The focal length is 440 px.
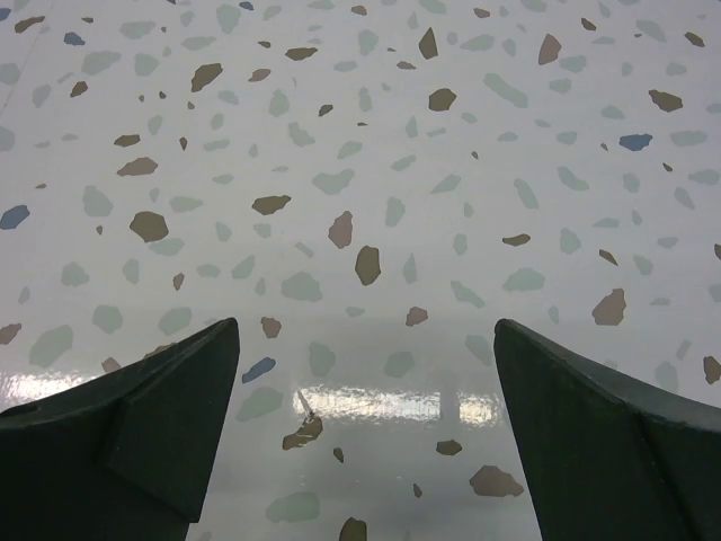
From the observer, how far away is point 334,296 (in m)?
0.208

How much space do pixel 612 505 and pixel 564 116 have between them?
0.229 m

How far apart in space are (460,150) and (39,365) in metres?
0.229

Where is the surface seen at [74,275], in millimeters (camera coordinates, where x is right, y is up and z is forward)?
(-142, 1, 212)

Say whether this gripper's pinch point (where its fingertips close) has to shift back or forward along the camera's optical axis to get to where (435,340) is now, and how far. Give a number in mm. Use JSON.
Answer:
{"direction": "forward", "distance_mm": 51}

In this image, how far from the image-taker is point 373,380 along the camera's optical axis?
0.635 ft

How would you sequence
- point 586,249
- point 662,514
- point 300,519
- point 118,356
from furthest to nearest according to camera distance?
point 586,249 > point 118,356 > point 300,519 > point 662,514

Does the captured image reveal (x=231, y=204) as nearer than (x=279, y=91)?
Yes

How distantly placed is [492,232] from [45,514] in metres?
0.200

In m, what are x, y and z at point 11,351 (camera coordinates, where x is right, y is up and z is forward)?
(-0.161, -0.033, 0.197)

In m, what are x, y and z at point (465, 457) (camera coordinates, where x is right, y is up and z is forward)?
(0.040, -0.074, 0.182)

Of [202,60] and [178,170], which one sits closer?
[178,170]

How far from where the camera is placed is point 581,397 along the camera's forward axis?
89 millimetres

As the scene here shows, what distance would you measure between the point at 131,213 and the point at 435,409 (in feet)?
0.585

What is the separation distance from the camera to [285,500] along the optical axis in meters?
0.175

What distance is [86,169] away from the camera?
235mm

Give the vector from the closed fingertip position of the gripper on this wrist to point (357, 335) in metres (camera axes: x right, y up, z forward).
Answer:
(-0.004, -0.008, 0.052)

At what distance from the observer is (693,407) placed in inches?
3.04

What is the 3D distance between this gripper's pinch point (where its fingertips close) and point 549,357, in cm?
6.2

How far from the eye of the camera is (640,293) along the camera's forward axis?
210mm

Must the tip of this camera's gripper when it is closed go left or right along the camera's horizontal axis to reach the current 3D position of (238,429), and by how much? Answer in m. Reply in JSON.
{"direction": "left", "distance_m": 0.054}

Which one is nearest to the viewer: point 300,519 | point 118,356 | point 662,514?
point 662,514

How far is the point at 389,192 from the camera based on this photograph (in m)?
0.231

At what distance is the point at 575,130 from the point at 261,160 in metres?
0.175

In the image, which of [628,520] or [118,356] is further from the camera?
[118,356]

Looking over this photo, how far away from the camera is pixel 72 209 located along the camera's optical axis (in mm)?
226

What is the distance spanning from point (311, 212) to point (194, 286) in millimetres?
67
